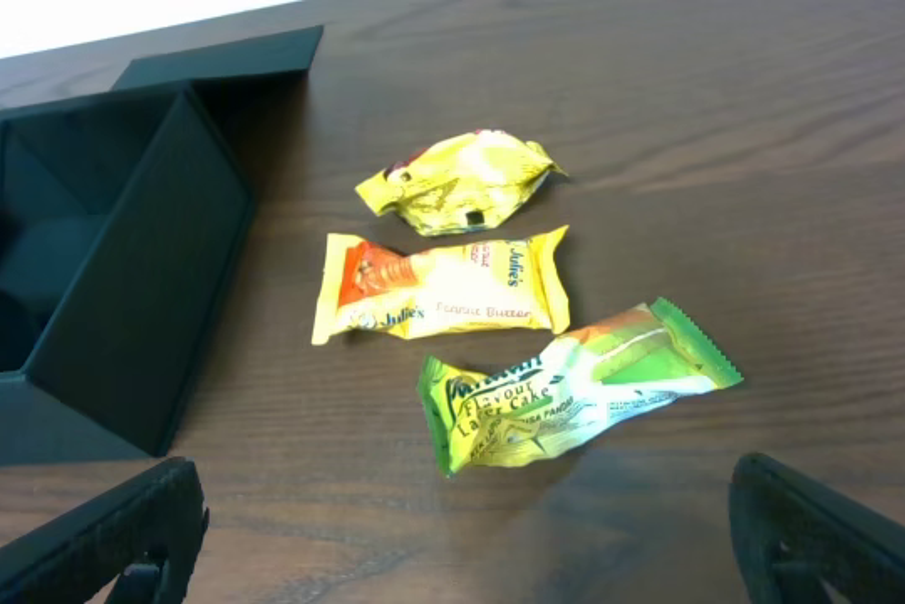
In a straight line, how far is the yellow packet at pixel (475, 286) from the fingertips, in centimetres? Tell me briefly. Answer: Approximately 16.3 cm.
Please say distance from gripper finger tip until the green packet at pixel (620, 366). (in centimetres) Tell me briefly. Answer: Around 13.1 cm, I'd say.
